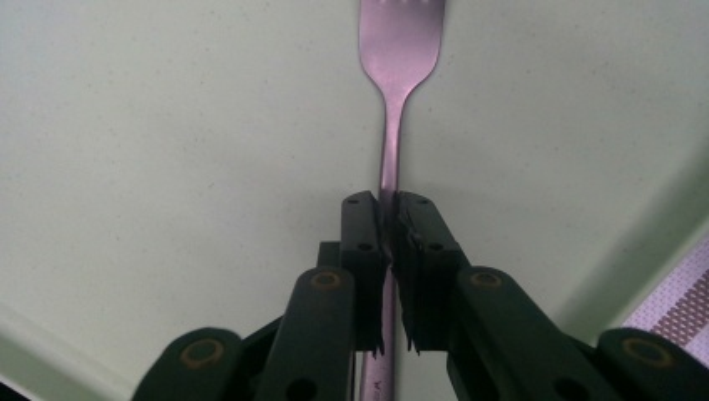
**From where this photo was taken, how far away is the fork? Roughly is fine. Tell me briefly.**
I'd estimate 112 millimetres.

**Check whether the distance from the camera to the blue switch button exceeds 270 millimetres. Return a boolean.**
I'd need a view that shows the blue switch button, and this one doesn't.

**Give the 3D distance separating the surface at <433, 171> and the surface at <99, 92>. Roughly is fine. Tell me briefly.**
I'd say 116 millimetres.

